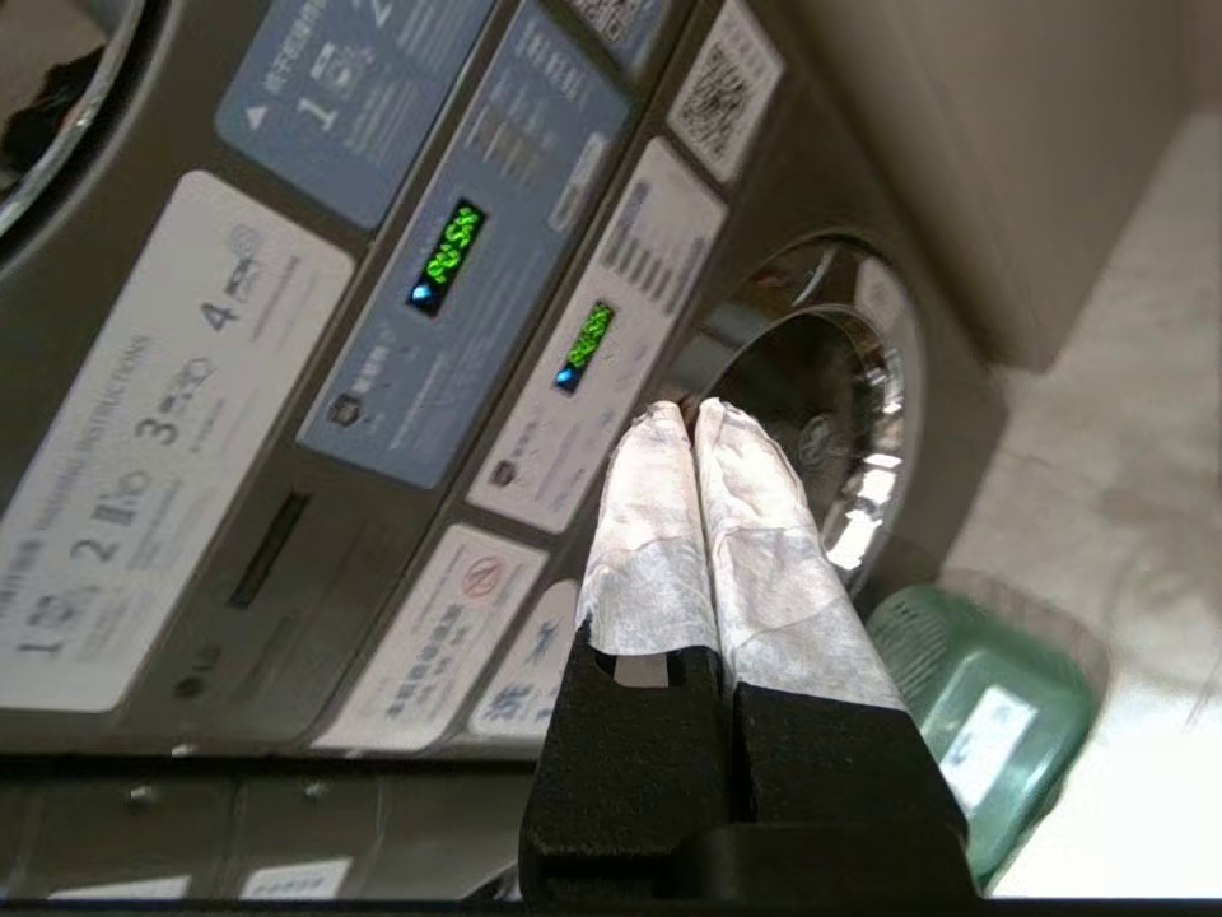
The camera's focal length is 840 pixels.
1. Which side of the image would the numbered instruction sticker move toward on its way to the green laundry basket at (979, 702), the left or the right?
Right
2. To be at the green laundry basket at (979, 702), must the numbered instruction sticker go farther from the camera or closer to it?
Farther
3. Image-space vertical direction needed to move the green laundry basket at (979, 702) onto the numbered instruction sticker: up or down?
Up
4. Is the numbered instruction sticker narrow enough for the fingers, given they open to 4 centimeters? Reply YES or NO.
NO
